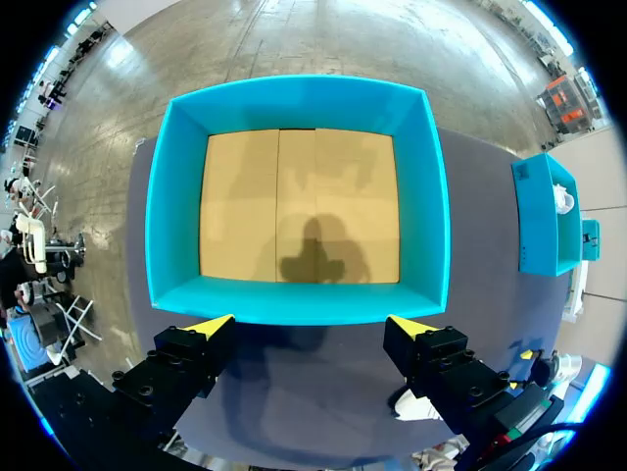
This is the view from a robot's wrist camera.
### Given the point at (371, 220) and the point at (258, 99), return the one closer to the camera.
The point at (258, 99)

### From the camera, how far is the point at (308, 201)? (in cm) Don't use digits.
Thirty-four centimetres

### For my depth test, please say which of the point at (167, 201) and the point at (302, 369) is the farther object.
The point at (302, 369)

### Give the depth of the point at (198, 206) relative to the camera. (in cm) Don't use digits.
Thirty-three centimetres

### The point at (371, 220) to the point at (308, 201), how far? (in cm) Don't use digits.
Eleven centimetres

